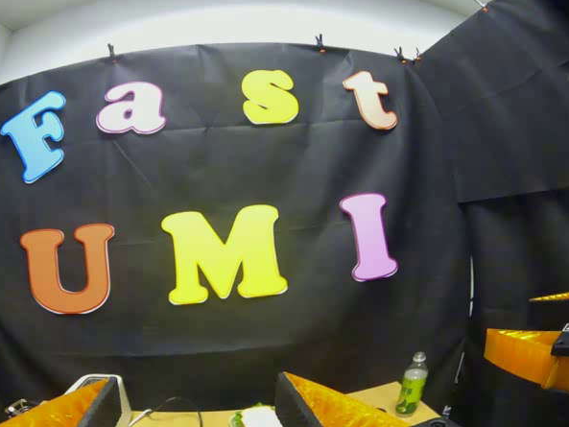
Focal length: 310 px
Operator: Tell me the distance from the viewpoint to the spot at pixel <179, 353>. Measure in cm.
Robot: approximately 75.9 centimeters
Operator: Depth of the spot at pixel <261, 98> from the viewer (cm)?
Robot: approximately 99.0 centimeters
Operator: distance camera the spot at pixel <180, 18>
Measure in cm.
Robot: approximately 101.9 centimeters
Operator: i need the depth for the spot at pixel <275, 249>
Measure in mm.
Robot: approximately 899 millimeters
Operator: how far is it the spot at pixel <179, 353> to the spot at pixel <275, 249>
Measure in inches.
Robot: approximately 17.8 inches
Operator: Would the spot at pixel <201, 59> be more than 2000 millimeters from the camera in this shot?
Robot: no
